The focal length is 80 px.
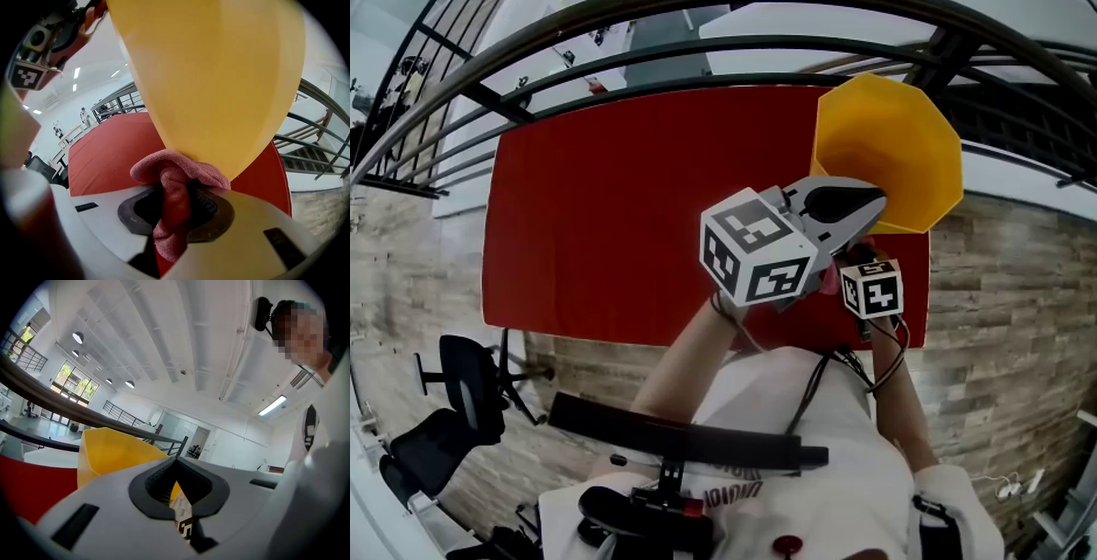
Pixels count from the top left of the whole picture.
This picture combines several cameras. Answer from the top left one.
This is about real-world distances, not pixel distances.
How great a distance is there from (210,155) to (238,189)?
102 millimetres

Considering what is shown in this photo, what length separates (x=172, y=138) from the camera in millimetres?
69

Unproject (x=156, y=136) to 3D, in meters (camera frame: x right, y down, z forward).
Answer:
(-0.064, -0.012, 0.262)

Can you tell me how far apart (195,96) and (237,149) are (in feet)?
0.19

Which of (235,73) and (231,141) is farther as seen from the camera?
(231,141)

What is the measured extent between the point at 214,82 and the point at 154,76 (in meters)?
0.04

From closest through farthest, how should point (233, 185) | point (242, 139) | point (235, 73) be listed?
point (235, 73)
point (242, 139)
point (233, 185)

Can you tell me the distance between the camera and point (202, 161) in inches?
3.07

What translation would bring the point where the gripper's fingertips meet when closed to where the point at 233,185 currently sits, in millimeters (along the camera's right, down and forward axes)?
(102, 22, 4)

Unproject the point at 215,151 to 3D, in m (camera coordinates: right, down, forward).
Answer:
(0.034, 0.010, 0.068)

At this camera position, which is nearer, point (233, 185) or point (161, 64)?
point (161, 64)

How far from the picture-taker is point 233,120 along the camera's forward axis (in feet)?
0.16

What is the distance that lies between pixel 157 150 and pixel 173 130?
0.16 meters

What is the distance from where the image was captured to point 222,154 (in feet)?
0.23

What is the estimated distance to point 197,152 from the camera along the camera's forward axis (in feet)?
0.23

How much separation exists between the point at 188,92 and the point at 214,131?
32 mm

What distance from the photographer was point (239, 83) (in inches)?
1.41

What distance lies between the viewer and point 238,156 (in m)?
0.07

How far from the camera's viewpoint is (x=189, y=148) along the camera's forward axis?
0.07 m

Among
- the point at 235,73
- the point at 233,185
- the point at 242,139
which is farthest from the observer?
the point at 233,185

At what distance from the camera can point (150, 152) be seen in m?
0.21

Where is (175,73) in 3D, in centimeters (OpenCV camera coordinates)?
(-0.1, -3.8, 3.9)

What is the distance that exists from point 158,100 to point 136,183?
0.530ft

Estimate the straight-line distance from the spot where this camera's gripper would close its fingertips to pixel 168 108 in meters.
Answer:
0.09
